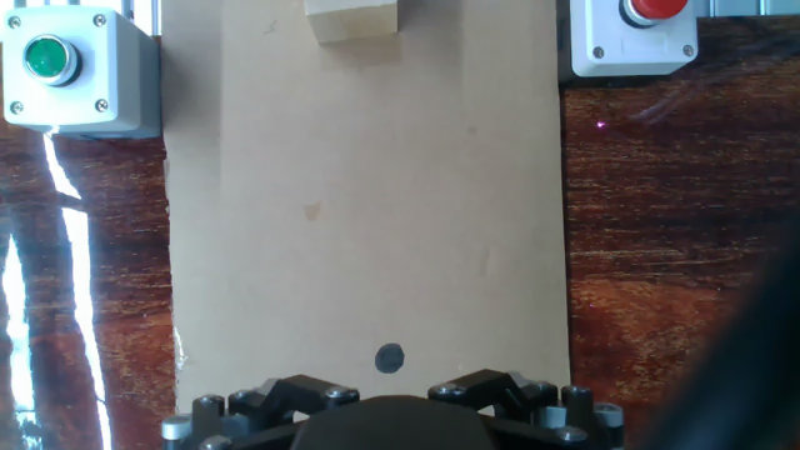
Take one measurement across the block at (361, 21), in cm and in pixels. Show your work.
True span ≈ 6.2 cm
Endpoints: (309, 21), (396, 21)
Span in pixels = 396 - 309 = 87 px
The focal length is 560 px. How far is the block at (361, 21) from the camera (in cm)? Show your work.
Depth = focal length · true span / span in pixels = 560 · 6.2 / 87 = 39.9 cm
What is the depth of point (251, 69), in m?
0.416
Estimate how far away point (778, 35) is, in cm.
42.8
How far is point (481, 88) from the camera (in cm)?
41.9
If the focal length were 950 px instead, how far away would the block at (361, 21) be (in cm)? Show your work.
Depth = focal length · true span / span in pixels = 950 · 6.2 / 87 = 67.7 cm
